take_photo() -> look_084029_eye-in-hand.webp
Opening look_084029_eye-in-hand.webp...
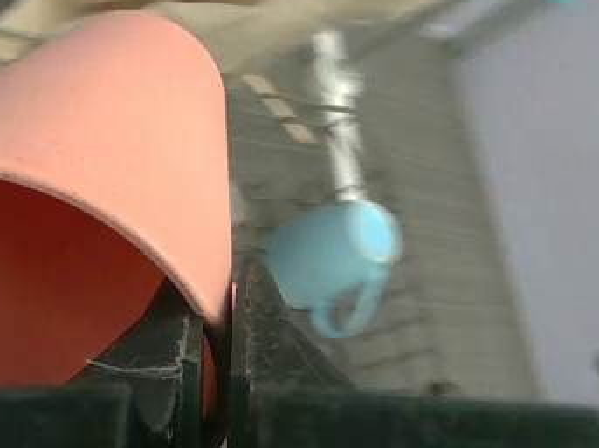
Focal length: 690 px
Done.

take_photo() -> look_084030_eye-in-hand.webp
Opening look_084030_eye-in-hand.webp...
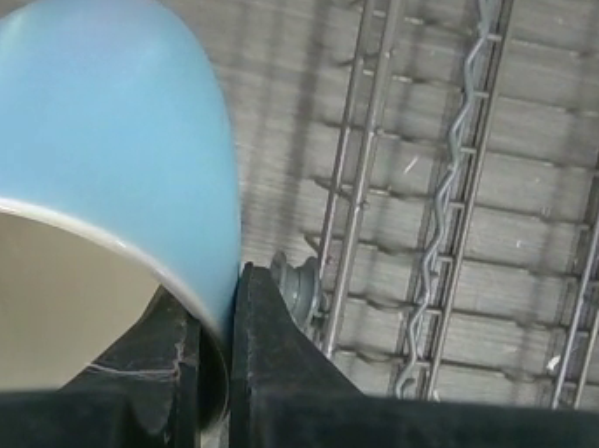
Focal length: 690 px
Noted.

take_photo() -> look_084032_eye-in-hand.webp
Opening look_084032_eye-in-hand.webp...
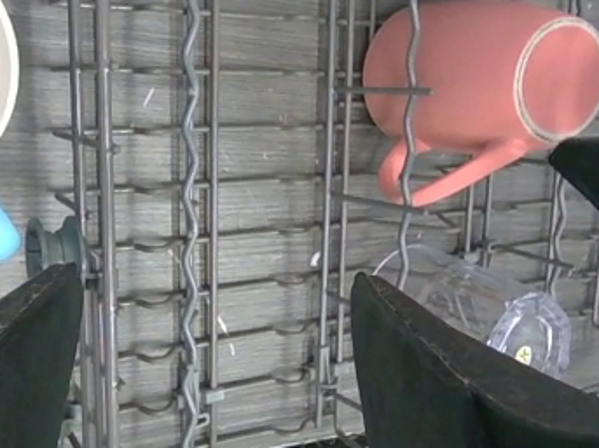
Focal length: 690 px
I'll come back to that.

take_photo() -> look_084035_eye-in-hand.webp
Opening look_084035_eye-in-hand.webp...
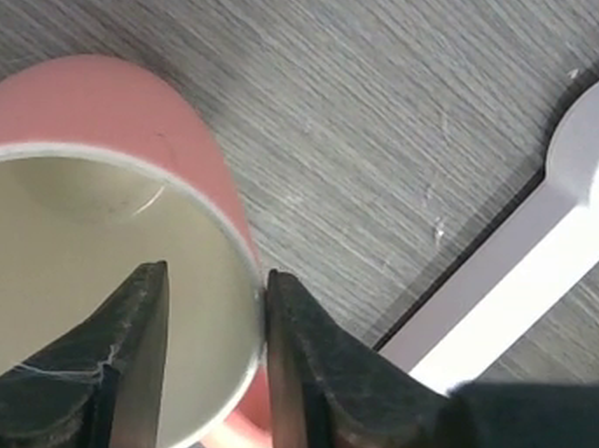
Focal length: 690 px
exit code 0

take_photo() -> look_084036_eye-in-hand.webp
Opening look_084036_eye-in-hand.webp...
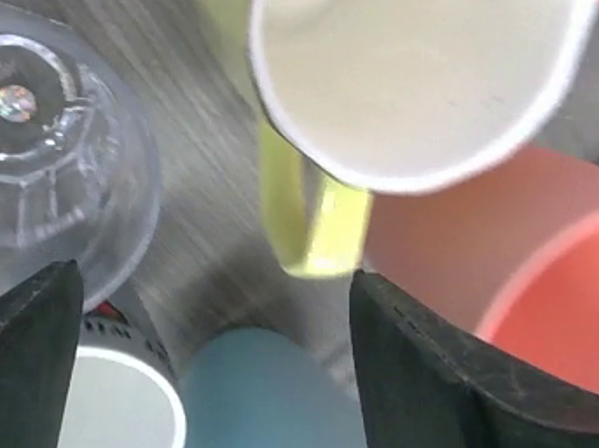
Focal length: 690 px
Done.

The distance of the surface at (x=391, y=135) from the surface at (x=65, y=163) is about 5.2 inches.
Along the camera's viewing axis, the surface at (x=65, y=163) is 9.8 inches out.
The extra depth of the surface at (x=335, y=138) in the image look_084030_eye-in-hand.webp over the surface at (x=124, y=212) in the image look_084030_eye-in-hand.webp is 9.9 inches.
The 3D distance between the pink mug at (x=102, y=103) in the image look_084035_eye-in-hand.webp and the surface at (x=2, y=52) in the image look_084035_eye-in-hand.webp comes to 3.2 inches.
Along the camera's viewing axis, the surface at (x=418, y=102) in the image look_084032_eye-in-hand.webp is 13.7 inches out.
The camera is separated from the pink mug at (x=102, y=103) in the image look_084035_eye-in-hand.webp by 5.5 inches.
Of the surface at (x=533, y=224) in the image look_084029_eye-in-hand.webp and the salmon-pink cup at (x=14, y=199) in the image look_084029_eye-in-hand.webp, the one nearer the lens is the salmon-pink cup at (x=14, y=199) in the image look_084029_eye-in-hand.webp.
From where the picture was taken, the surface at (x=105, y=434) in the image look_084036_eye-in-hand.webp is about 8.4 inches away.
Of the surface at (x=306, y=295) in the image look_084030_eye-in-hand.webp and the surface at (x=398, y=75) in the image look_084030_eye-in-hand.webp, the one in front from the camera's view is the surface at (x=306, y=295) in the image look_084030_eye-in-hand.webp.
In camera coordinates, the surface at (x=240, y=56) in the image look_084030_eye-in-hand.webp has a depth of 13.2 inches.
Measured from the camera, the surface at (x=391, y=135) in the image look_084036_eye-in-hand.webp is 7.0 inches away.
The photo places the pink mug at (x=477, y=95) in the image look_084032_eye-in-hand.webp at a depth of 12.7 inches.
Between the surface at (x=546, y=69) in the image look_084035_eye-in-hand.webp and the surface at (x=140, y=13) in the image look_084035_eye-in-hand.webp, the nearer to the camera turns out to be the surface at (x=140, y=13) in the image look_084035_eye-in-hand.webp.
